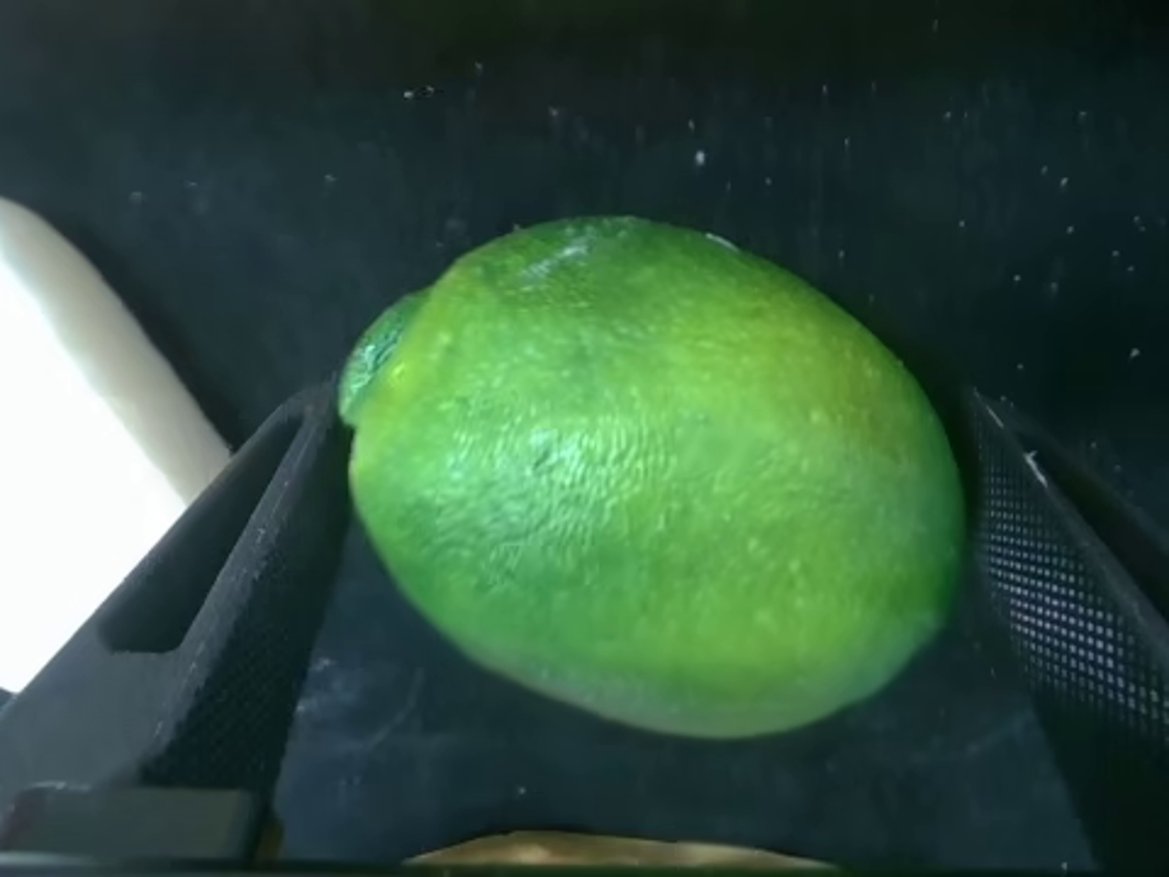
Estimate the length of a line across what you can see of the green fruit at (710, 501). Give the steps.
Actual size ~ 8.0 cm
Endpoints: (360, 342), (945, 609)
Size in the image = sqrt((945 - 360)**2 + (609 - 342)**2) = 643 px
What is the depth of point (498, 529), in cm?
8.4
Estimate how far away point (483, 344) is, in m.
0.09
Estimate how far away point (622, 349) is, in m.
0.09
